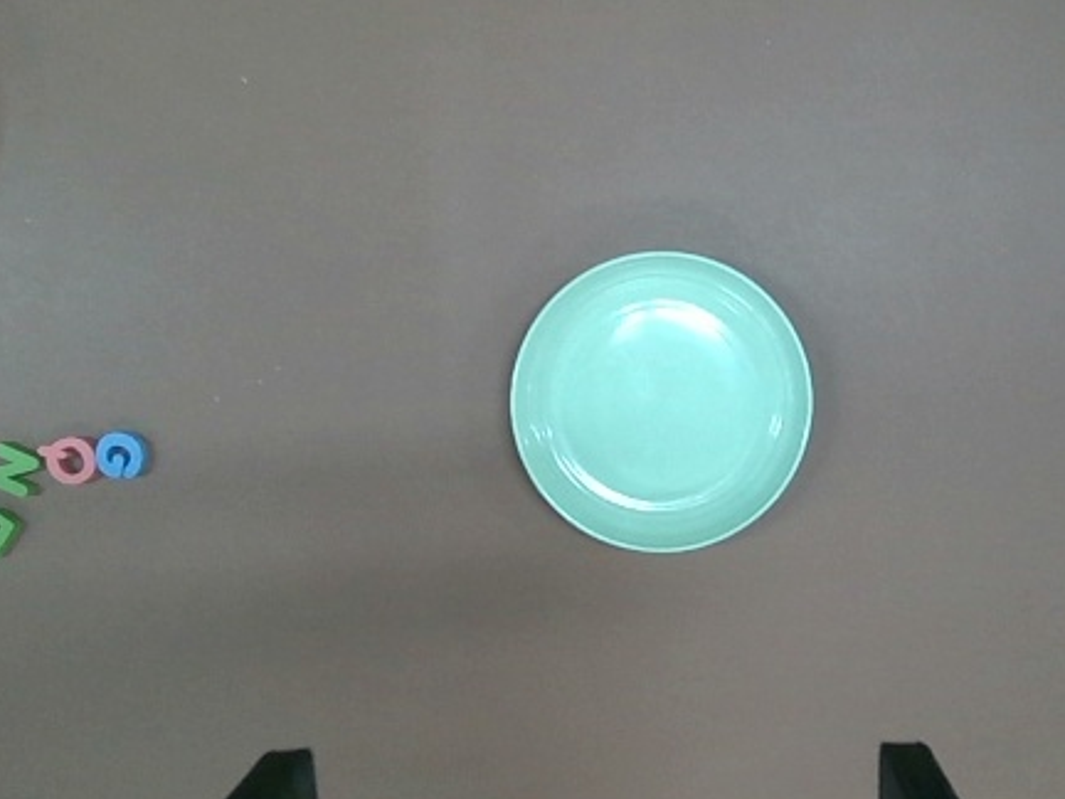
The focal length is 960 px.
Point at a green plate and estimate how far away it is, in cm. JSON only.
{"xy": [661, 400], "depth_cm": 64.9}
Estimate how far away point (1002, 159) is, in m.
0.638
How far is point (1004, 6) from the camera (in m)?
0.628
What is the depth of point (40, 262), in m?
0.628
